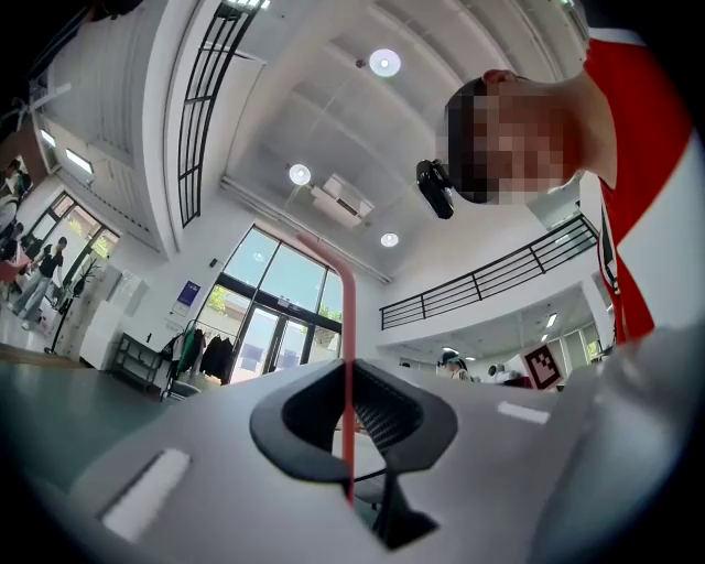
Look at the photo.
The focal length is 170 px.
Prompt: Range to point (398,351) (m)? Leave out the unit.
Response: 5.638

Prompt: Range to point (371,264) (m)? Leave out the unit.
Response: 6.100

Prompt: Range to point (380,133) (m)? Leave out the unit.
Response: 3.333

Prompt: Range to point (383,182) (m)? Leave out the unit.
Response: 4.342

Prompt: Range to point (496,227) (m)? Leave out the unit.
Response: 3.552

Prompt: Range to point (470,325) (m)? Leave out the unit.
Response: 3.232

